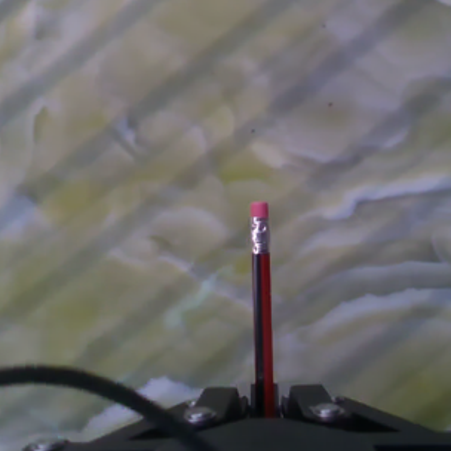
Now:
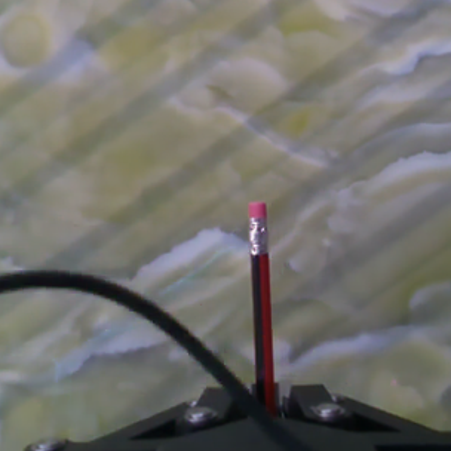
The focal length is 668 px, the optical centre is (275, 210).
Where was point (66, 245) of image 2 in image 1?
[14, 400]
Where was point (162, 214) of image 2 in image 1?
[109, 365]
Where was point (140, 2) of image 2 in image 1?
[79, 155]
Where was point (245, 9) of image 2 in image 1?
[184, 159]
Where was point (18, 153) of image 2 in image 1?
out of view
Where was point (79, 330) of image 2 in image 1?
out of view
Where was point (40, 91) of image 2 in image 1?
out of view
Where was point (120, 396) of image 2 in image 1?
out of view
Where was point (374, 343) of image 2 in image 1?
out of view
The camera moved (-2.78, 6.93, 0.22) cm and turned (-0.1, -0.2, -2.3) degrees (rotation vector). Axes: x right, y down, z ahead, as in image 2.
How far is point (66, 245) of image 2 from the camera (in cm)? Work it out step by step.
In image 1: (14, 400)
Lens distortion: small
Corrected for the turn = (14, 400) rotated by (0.1, 0.2, 2.3) degrees = (9, 388)
Disparity in y = 388 - 245 = 143 px
Pixels from centre = 388 - 210 = 178 px
Depth = (focal length * move down - pixels from centre * move ahead) / disparity = (668 * 6.93 - 178 * 0.22) / 143 = (4629.24 - 39.16) / 143 = 4590.08 / 143 = 32.1 cm
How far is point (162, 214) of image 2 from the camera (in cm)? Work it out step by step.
In image 1: (109, 365)
Lens distortion: small
Corrected for the turn = (109, 365) rotated by (0.1, 0.2, 2.3) degrees = (105, 357)
Disparity in y = 357 - 214 = 143 px
Pixels from centre = 357 - 210 = 147 px
Depth = (focal length * move down - pixels from centre * move ahead) / disparity = (668 * 6.93 - 147 * 0.22) / 143 = (4629.24 - 32.34) / 143 = 4596.9 / 143 = 32.1 cm
